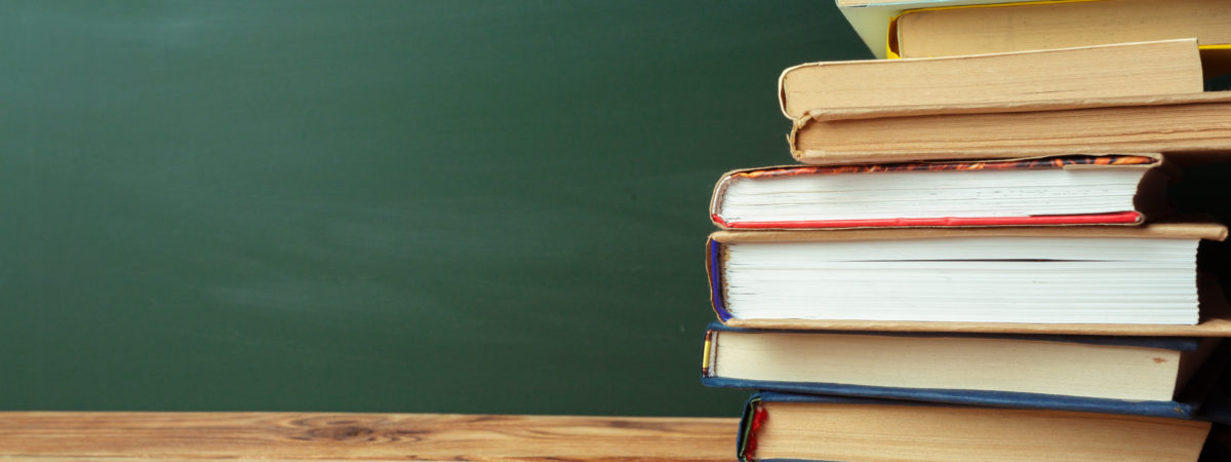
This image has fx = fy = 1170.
Prompt: Give an estimate of the distance between the thick book at [943, 192] and the book at [967, 368].
A) 5 centimeters
B) 1 centimeter
C) 3 centimeters
D) 11 centimeters
Response: A

Prompt: Which one is more distant from the lens: the thick book at [943, 192] or the spot at pixel [604, 128]?
A) the spot at pixel [604, 128]
B) the thick book at [943, 192]
Response: A

Prompt: Is it the spot at pixel [542, 32] or the book at [967, 368] that's farther from the camera?
A) the book at [967, 368]
B) the spot at pixel [542, 32]
Response: B

